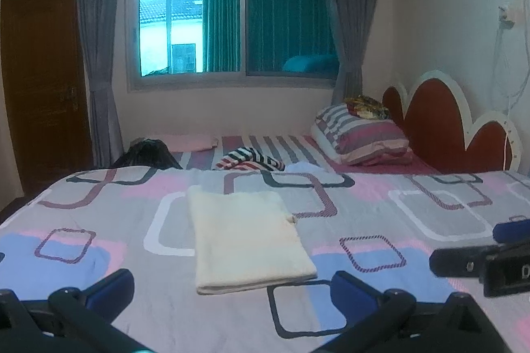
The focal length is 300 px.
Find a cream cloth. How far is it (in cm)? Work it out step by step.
Location: (246, 238)
Opposite edges: (194, 241), (297, 231)
Size in pixels = sqrt((297 - 194)^2 + (241 - 231)^2) = 103 px
True size ≈ 17.2 cm
Distance = focal length * true size / size in pixels = 300 * 17.2 / 103 = 50.1 cm
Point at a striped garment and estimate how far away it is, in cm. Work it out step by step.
Location: (248, 160)
Opposite edges: (222, 157), (277, 160)
Size in pixels = sqrt((277 - 222)^2 + (160 - 157)^2) = 55 px
True size ≈ 24.6 cm
Distance = focal length * true size / size in pixels = 300 * 24.6 / 55 = 134.2 cm
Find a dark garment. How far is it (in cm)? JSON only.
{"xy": [147, 155], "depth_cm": 115.3}
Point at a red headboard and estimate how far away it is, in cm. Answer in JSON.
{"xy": [444, 120], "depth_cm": 140.6}
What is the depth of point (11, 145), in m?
2.033
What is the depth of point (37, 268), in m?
0.406
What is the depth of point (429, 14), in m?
1.403
